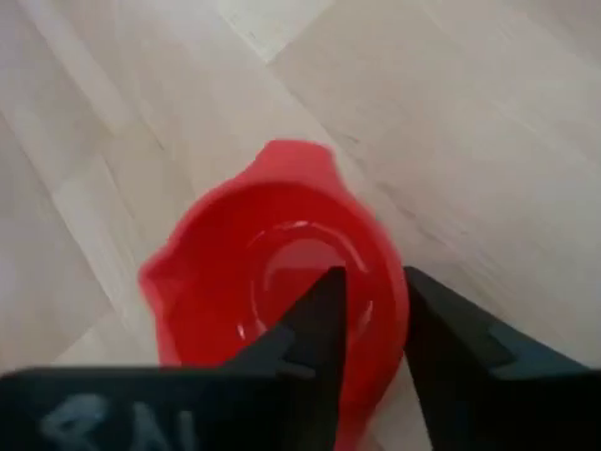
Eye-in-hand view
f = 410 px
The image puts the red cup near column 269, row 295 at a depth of 11 centimetres.
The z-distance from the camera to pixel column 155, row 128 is 15 centimetres.
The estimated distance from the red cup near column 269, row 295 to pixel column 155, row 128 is 8 centimetres.
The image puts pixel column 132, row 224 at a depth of 15 centimetres.
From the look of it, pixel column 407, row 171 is 12 centimetres from the camera.
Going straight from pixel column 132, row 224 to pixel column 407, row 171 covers 10 centimetres.
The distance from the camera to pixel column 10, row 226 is 17 centimetres.
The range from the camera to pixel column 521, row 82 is 12 centimetres.
